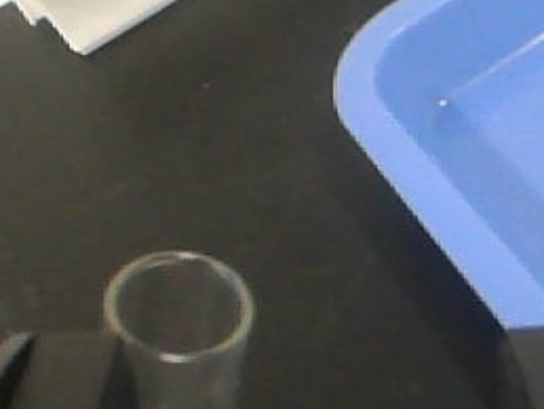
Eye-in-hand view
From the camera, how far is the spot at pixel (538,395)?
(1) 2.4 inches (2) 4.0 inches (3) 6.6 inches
(2) 4.0 inches
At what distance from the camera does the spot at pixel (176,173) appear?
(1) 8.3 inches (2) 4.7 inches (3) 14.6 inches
(3) 14.6 inches
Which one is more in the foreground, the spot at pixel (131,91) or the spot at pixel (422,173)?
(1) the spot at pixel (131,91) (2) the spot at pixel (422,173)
(2) the spot at pixel (422,173)
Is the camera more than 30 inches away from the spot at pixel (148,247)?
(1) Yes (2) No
(2) No
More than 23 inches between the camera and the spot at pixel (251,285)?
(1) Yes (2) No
(2) No
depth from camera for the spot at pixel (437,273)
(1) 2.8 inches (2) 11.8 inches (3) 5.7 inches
(2) 11.8 inches
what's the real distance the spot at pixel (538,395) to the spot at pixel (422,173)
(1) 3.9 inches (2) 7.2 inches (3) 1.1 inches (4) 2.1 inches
(2) 7.2 inches
